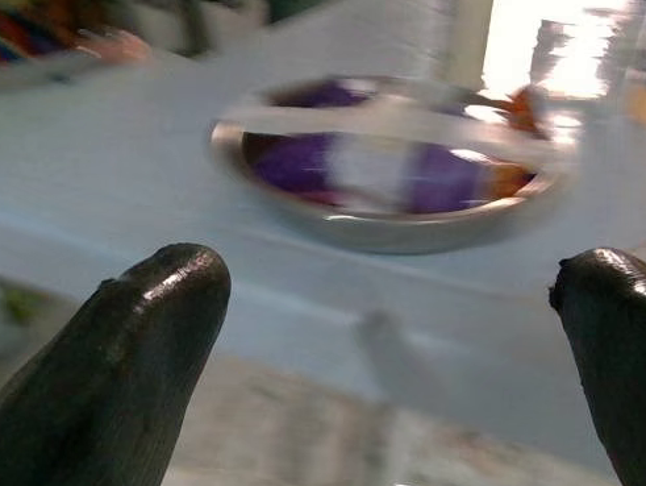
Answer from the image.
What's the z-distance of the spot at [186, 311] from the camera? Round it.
9 centimetres

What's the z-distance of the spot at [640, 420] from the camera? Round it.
7 centimetres

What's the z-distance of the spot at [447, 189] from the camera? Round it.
22 centimetres

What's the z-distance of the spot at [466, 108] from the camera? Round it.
28 centimetres

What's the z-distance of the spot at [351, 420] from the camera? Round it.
100 centimetres

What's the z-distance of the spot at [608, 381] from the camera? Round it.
8 centimetres

